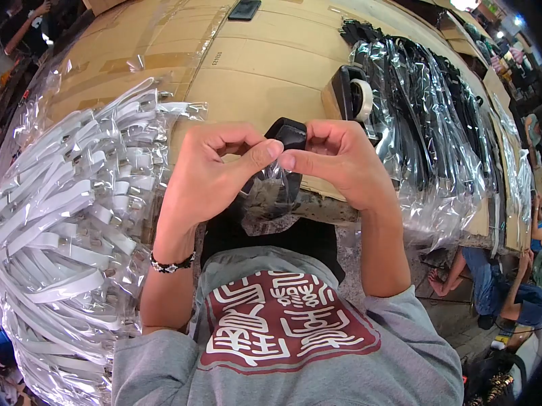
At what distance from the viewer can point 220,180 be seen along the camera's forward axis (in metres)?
0.167

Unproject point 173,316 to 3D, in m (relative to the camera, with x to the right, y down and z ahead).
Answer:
(-0.131, 0.155, 0.230)

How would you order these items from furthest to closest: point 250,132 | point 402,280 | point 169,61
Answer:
point 169,61 → point 402,280 → point 250,132

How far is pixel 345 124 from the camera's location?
190 mm

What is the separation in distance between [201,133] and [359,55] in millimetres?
537

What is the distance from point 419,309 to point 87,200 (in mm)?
597

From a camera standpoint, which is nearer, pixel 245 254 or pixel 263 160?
pixel 263 160

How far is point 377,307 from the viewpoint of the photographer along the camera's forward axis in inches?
10.54

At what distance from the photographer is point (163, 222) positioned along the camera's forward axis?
17.8 cm

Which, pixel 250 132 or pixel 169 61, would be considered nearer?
pixel 250 132

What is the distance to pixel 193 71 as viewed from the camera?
15.96 inches

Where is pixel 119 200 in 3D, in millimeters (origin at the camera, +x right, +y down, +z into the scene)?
(-270, -6, 302)

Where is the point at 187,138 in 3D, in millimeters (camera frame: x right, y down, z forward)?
(-71, -57, 164)

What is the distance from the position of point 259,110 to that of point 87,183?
37.0cm

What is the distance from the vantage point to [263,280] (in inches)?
14.78

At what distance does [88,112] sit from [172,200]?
445 mm

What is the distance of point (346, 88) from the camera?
0.357 meters

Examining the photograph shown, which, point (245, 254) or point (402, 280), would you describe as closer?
point (402, 280)

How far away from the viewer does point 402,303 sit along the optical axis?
0.815 feet

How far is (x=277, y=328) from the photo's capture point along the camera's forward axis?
0.888ft

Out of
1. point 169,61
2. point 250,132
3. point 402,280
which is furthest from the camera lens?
point 169,61

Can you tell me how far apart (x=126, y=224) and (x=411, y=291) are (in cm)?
50.7

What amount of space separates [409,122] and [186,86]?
536 millimetres
